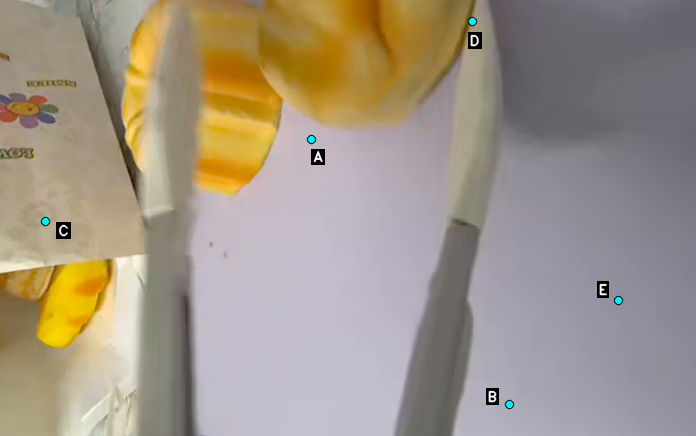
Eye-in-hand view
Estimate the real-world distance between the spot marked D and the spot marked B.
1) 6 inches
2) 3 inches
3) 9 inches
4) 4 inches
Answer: 4
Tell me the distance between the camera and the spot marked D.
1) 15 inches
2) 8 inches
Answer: 2
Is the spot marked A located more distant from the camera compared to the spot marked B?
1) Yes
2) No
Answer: 1
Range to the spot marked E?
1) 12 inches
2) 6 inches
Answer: 2
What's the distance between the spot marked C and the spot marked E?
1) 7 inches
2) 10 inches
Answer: 2
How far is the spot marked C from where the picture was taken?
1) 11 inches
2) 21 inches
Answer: 1
